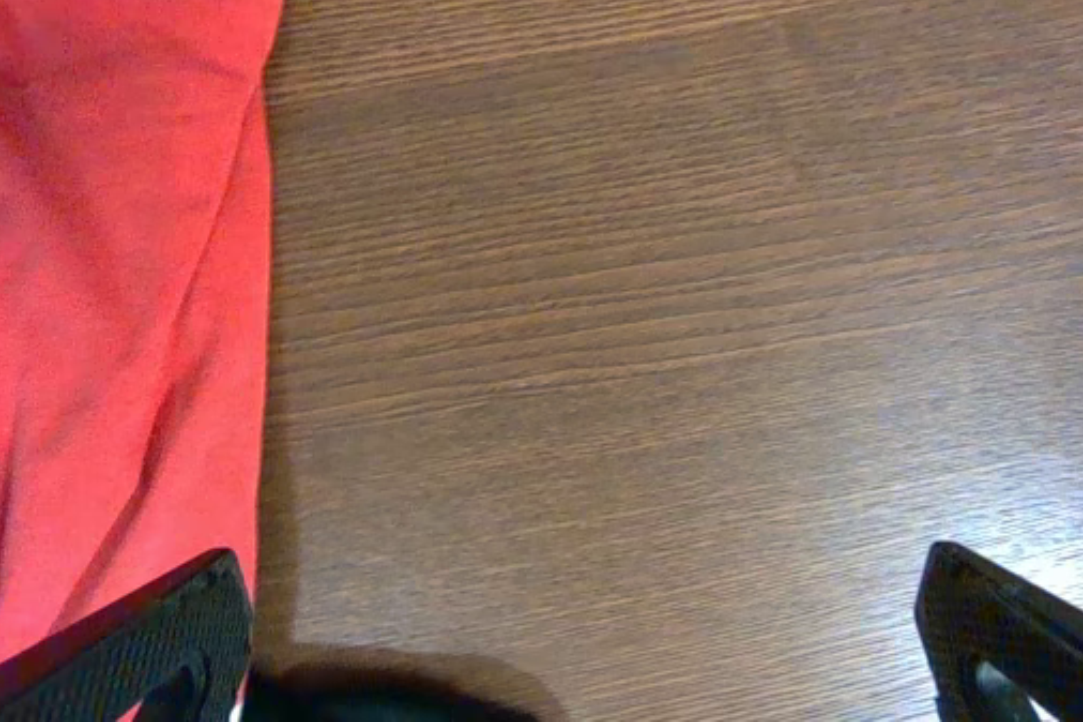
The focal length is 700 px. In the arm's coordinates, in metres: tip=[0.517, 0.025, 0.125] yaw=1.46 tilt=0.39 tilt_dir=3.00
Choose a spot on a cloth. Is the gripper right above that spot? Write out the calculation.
Cloth: pixel (84, 140)
Going straight down, the gripper lands at: (580, 416)
Error right in the image ~ -0.142 m
Error up in the image ~ 0.084 m
Image right, in the arm's axes = (cos(yaw), sin(yaw)) = (cos(1.46), sin(1.46)) = (0.111, 0.994)
Image up, in the arm's axes = (-sin(yaw), cos(yaw)) = (-0.994, 0.111)
Move = error right * image right + error up * image up = -0.142 * (0.111, 0.994) + 0.084 * (-0.994, 0.111) = (-0.099, -0.132) m
Goal = tip + move = (0.517, 0.025) + (-0.099, -0.132) = (0.418, -0.107) m
Distance to move = sqrt((-0.099)**2 + (-0.132)**2) = 0.165 m
Lined up (within 0.02 m)? 0.165 >= 0.02, so no
